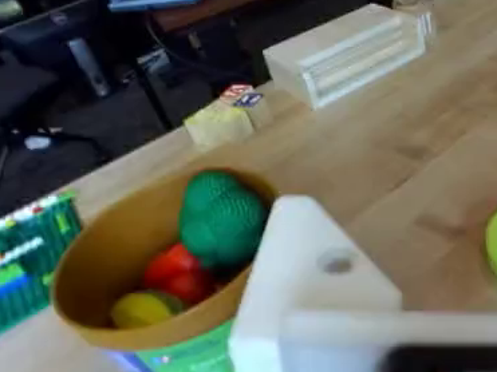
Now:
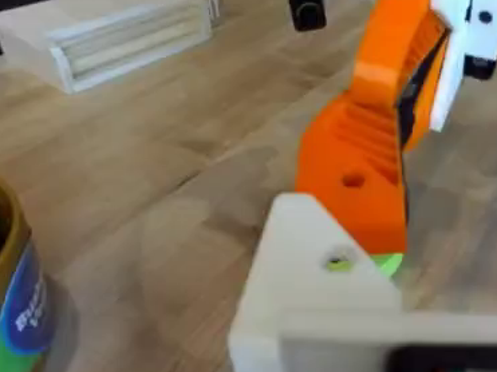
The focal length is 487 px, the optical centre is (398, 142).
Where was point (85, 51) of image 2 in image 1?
[326, 73]
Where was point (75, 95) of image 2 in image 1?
[319, 110]
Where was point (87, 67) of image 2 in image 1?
[328, 86]
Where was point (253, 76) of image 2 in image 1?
[461, 86]
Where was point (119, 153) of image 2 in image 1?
[350, 158]
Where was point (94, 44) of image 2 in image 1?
[332, 67]
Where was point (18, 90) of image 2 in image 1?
[281, 107]
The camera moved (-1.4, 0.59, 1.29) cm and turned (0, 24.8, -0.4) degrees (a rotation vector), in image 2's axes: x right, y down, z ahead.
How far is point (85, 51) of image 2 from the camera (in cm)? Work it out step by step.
Same point in image 1: (326, 73)
Lens distortion: small
Without the rotation = (326, 73) rotated by (0, -24.8, 0.4) degrees = (80, 59)
Shift in y = 59 - 51 = 8 px, too small to triangulate
Depth ≈ 50.9 cm
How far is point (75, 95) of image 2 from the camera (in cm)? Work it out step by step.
Same point in image 1: (319, 110)
Lens distortion: small
Without the rotation = (319, 110) rotated by (0, -24.8, 0.4) degrees = (70, 102)
Shift in y = 102 - 95 = 7 px, too small to triangulate
Depth ≈ 50.0 cm
